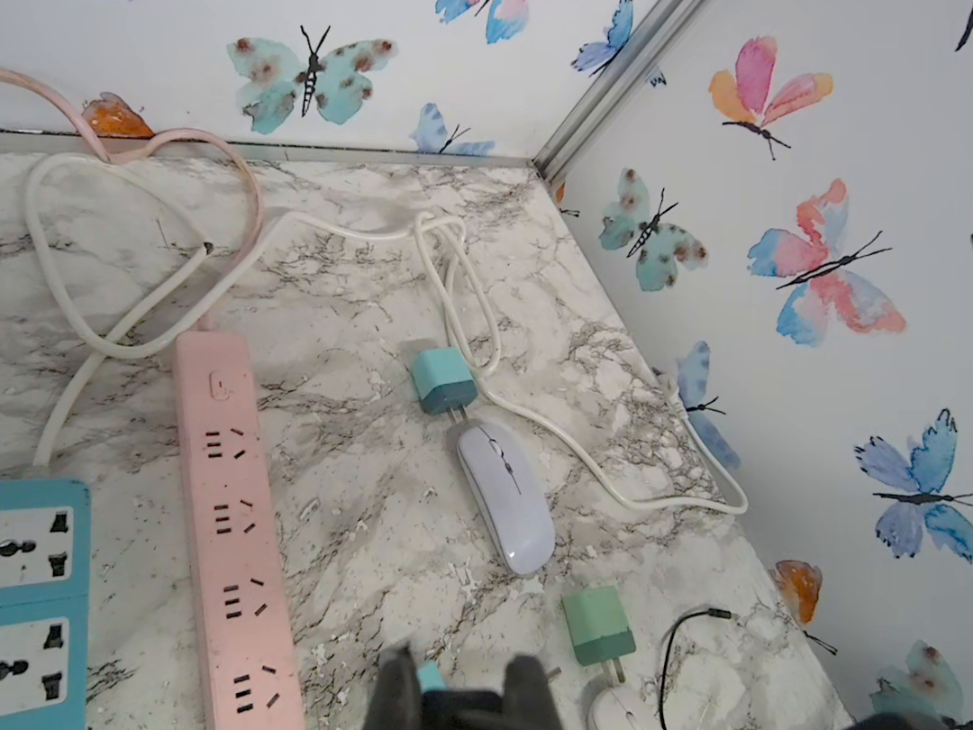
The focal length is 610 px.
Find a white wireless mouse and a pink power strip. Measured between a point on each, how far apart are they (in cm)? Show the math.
White wireless mouse: pixel (493, 458), depth: about 47.4 cm
Pink power strip: pixel (252, 695), depth: about 31.2 cm
Offset across the image: about 16.1 cm
Depth offset = 47.4 - 31.2 = 16.2 cm
Straight-line distance = sqrt(offset across the image^2 + depth offset^2) = sqrt(16.1^2 + 16.2^2) = 22.8 cm
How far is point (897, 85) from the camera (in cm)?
54.6
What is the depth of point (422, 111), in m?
0.636
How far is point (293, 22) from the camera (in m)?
0.475
